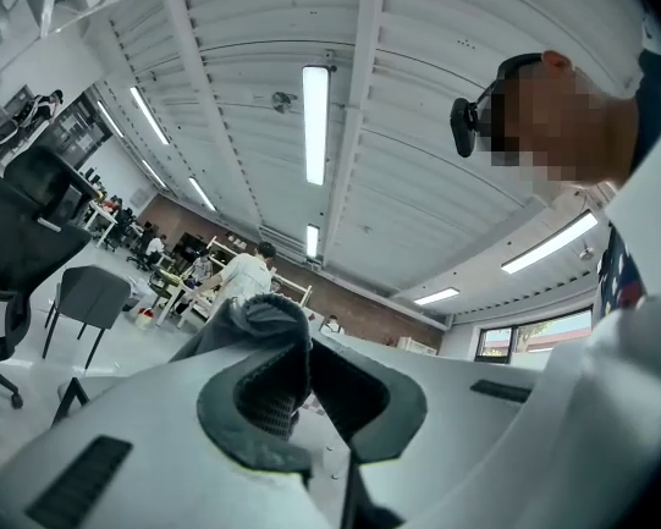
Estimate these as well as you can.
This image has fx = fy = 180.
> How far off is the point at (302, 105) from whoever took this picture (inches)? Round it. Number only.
59
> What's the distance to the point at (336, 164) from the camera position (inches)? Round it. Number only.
82
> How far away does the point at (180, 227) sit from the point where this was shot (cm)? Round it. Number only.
418
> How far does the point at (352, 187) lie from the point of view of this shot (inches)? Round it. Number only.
92
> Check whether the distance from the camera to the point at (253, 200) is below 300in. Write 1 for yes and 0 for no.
1
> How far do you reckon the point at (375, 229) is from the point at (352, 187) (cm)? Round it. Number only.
86
